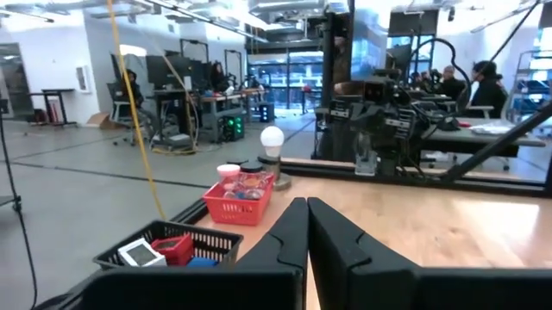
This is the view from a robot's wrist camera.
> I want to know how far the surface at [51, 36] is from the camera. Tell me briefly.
In this image, the depth of the surface at [51, 36] is roughly 503 centimetres.
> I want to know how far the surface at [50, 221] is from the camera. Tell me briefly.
In this image, the depth of the surface at [50, 221] is roughly 217 centimetres.
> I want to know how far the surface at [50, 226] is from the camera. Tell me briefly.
In this image, the depth of the surface at [50, 226] is roughly 210 centimetres.
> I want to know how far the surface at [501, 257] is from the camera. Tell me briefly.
In this image, the depth of the surface at [501, 257] is roughly 42 centimetres.
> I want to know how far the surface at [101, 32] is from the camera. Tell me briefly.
In this image, the depth of the surface at [101, 32] is roughly 512 centimetres.
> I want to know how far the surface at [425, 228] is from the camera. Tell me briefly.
In this image, the depth of the surface at [425, 228] is roughly 51 centimetres.
